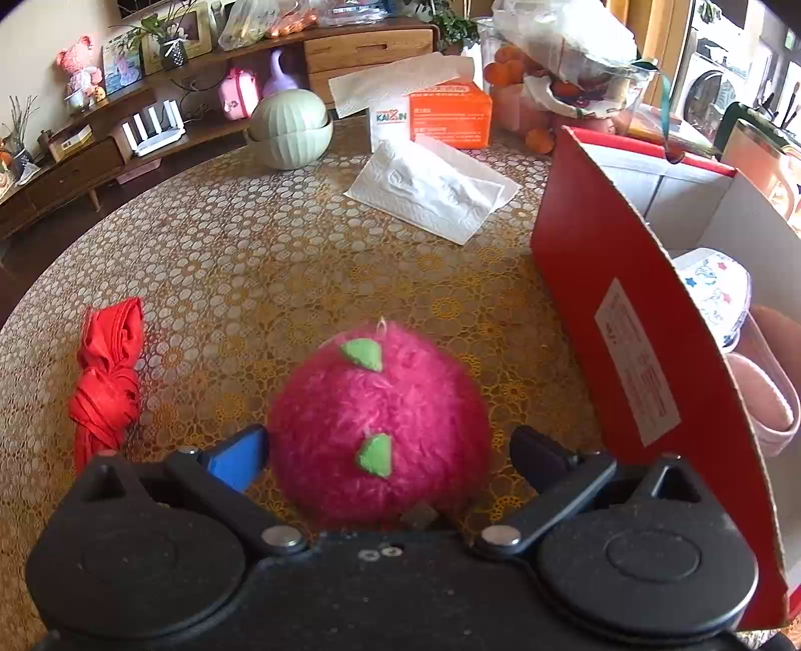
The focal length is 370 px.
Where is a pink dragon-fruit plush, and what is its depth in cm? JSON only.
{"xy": [379, 425], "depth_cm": 12.0}
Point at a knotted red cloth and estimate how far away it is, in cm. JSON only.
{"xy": [104, 405], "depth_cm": 16.4}
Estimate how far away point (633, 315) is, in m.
0.147
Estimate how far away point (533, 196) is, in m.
0.314
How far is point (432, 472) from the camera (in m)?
0.121
